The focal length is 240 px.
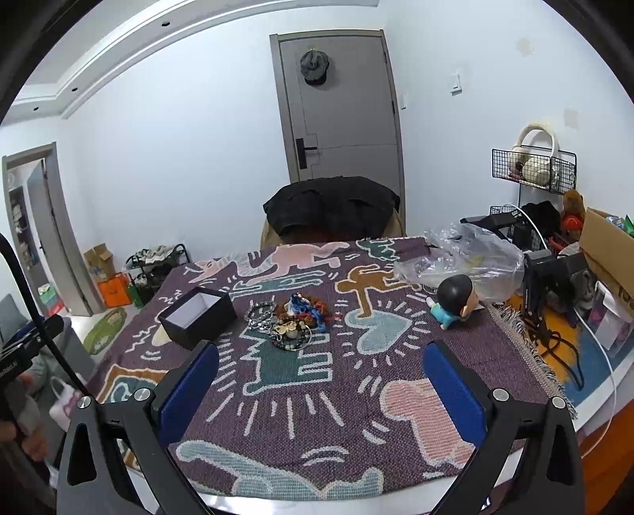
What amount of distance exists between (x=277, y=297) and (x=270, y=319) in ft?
0.234

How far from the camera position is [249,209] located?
1.822m

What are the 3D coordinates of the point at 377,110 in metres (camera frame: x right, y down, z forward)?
(0.422, -1.215, 1.505)

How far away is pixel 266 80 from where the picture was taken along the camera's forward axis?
4.415 feet

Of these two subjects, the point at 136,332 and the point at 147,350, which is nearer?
the point at 147,350

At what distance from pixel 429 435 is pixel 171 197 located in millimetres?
2179

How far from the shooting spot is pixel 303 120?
1520 millimetres

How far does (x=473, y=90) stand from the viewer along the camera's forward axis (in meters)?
0.649

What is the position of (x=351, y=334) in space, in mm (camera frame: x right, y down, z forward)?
(48, 99, 379)

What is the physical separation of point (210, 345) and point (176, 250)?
6.750 feet

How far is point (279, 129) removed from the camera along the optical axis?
154.7 cm

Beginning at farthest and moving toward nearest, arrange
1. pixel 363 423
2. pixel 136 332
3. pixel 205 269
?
pixel 205 269, pixel 136 332, pixel 363 423

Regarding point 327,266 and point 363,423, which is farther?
point 327,266

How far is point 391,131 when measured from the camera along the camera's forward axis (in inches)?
62.48

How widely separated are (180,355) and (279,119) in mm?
1704

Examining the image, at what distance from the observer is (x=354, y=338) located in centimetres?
37.0

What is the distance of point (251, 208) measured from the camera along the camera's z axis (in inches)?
71.64

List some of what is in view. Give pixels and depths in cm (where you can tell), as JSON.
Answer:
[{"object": "black jacket", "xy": [331, 208], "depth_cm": 85.4}, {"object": "clear plastic bag", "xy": [468, 258]}]
